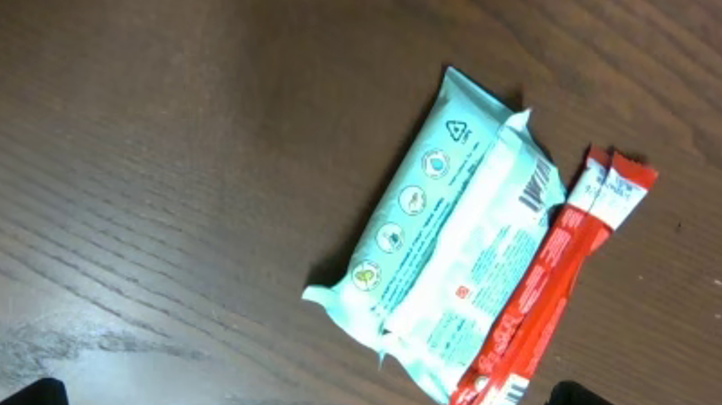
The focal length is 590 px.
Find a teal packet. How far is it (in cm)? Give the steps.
Location: (460, 222)
Opposite edges: (373, 350), (527, 111)
Size in pixels = sqrt((527 - 373)^2 + (350 - 111)^2) = 284 px
Actual size ≈ 12.8 cm
Distance from the camera = focal length * actual size / size in pixels = 590 * 12.8 / 284 = 26.6 cm
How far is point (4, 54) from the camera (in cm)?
24.7
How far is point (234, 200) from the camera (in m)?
0.265
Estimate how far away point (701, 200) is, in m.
0.293
